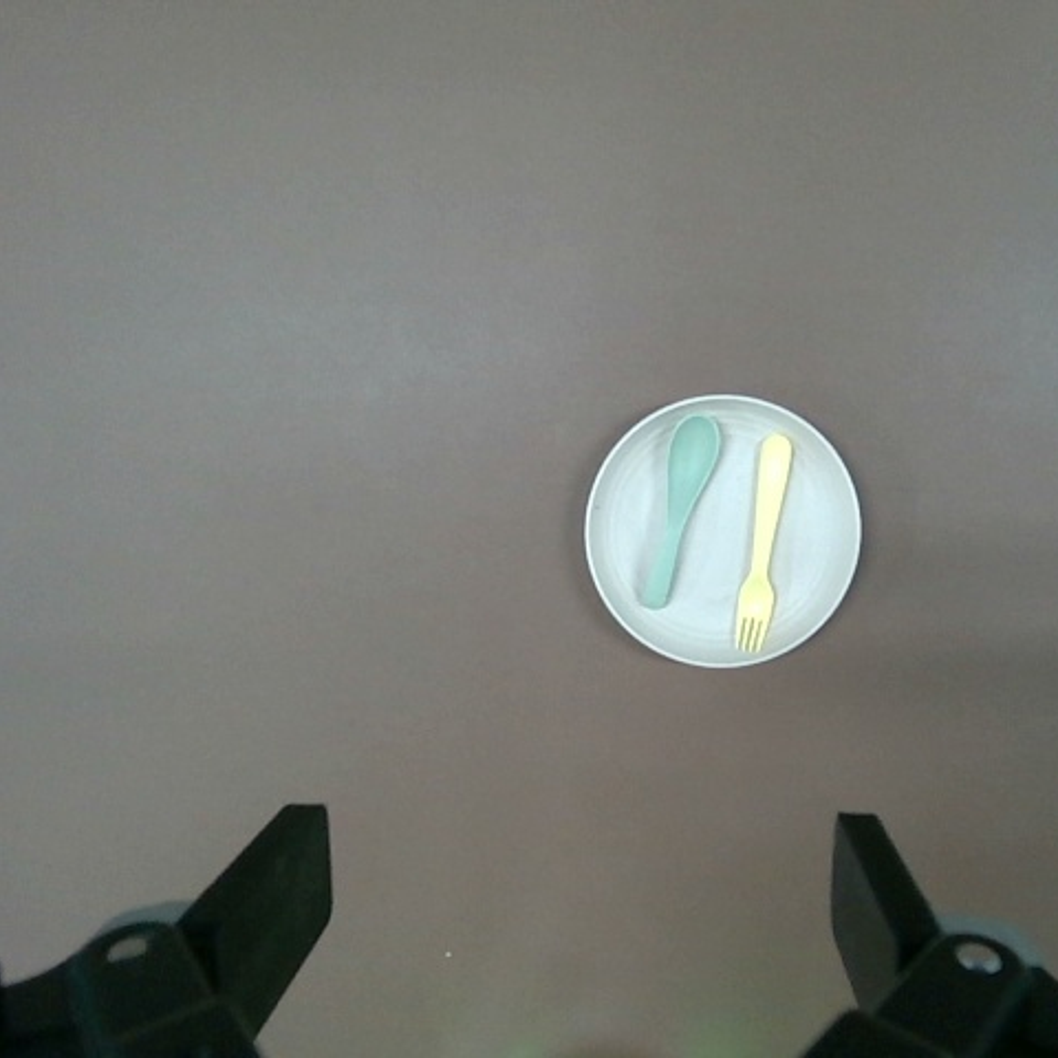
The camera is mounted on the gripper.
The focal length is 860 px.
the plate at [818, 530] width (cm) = 20.2
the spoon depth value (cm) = 62.1
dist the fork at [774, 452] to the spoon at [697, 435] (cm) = 5.8
